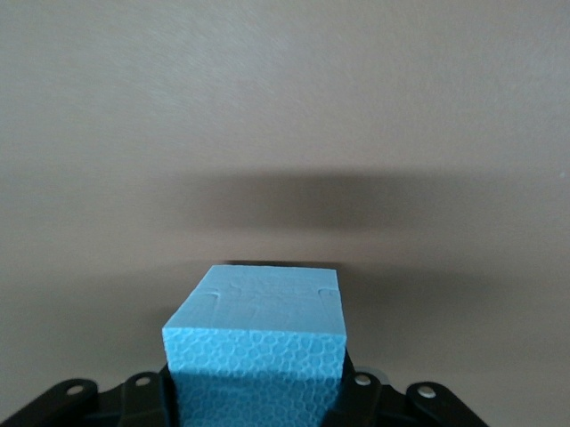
camera depth of the blue block at column 258, row 330 (mm) = 110
closer: the surface at column 181, row 314 or the surface at column 432, row 56 = surface at column 181, row 314
the surface at column 411, row 202 depth from viewpoint (mm) = 176
spatial distance the blue block at column 258, row 330 to the surface at column 24, row 375 (mm) = 177
more distant: the surface at column 300, row 310 or the surface at column 536, row 265 = surface at column 536, row 265
lens-to-surface at column 24, row 375 distance (mm) = 199
the surface at column 202, row 403 camera range (mm) = 115
point-to-point distance the surface at column 202, row 403–the surface at column 536, row 265 (mm) = 183
